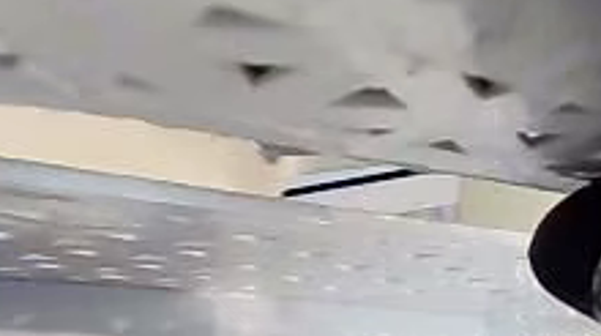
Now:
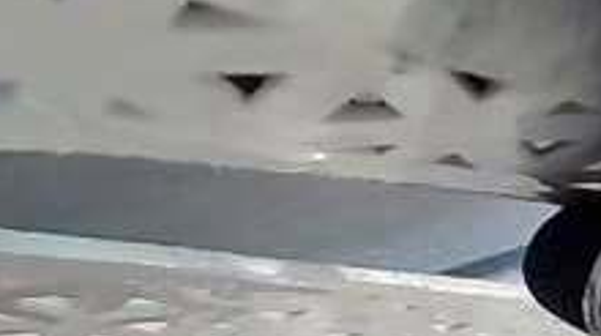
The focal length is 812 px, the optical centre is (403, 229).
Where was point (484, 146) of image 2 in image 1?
moved
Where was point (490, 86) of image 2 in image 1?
on the gripper
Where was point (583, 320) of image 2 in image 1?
on the gripper
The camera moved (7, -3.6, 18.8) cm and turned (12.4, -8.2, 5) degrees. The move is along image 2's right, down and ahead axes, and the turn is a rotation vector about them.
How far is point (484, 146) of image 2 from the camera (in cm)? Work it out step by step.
Match in image 1: it moved, so can't triangulate
Depth ≈ 8.0 cm
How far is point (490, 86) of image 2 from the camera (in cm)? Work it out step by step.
Match in image 1: it moves with the camera, so can't triangulate
Depth ≈ 7.0 cm
